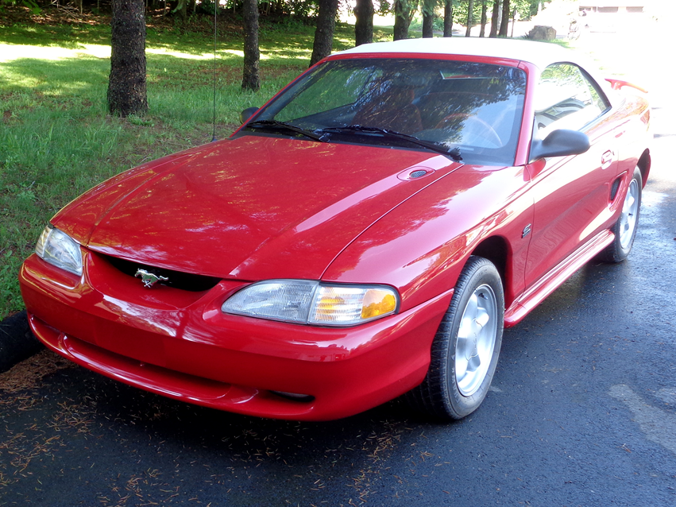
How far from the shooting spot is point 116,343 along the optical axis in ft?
9.02

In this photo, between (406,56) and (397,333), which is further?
(406,56)

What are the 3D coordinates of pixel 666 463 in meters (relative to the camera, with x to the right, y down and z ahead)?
(1.37, 0.88, 2.95)

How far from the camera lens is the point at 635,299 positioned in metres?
4.74

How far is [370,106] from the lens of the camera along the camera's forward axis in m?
4.00

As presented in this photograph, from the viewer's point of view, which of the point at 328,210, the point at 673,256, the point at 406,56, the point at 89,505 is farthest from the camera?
the point at 673,256

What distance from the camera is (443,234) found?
2888 millimetres

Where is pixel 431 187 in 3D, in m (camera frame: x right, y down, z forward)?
(0.43, -0.30, 3.18)

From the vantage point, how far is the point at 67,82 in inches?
459

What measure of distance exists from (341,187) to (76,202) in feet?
4.28

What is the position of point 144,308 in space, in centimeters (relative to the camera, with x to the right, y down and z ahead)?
(-74, 21, 266)

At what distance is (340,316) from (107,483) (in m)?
1.10

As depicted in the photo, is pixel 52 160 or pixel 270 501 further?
pixel 52 160

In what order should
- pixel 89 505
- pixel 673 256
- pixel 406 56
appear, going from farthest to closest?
pixel 673 256 > pixel 406 56 > pixel 89 505

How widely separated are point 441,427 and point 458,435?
0.09 metres

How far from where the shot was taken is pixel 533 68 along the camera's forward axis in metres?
3.97

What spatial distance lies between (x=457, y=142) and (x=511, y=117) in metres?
0.33

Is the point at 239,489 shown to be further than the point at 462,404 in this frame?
No

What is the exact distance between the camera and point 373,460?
2.87m

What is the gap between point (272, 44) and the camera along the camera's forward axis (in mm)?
25319

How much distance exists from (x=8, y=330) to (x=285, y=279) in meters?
1.88

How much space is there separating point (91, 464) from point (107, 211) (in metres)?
1.10

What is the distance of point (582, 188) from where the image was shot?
408cm
